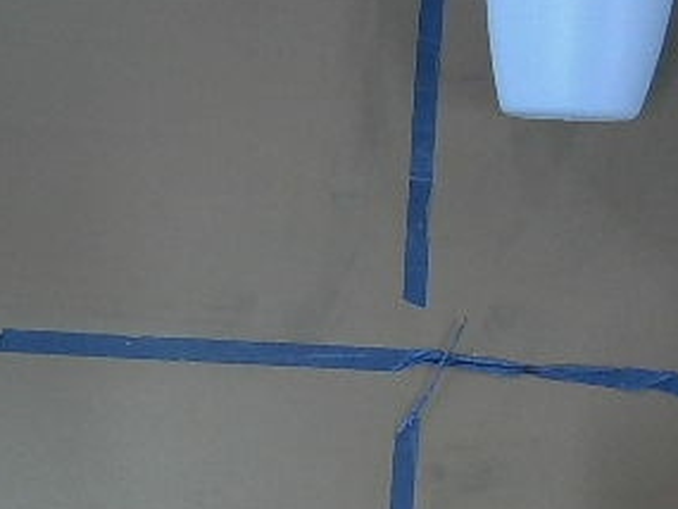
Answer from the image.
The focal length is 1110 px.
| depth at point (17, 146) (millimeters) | 461 |
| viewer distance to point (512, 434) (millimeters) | 470 |
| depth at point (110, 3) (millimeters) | 463 |
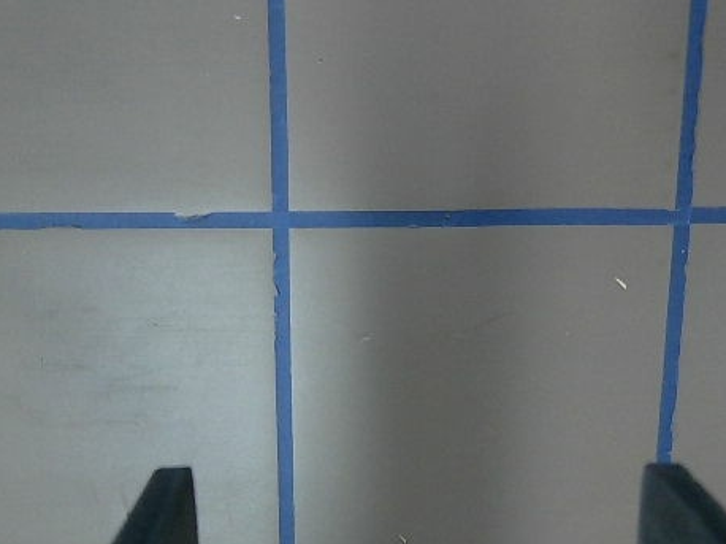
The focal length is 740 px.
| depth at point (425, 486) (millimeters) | 467 |
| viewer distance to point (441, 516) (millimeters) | 470 |
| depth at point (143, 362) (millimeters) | 458 |
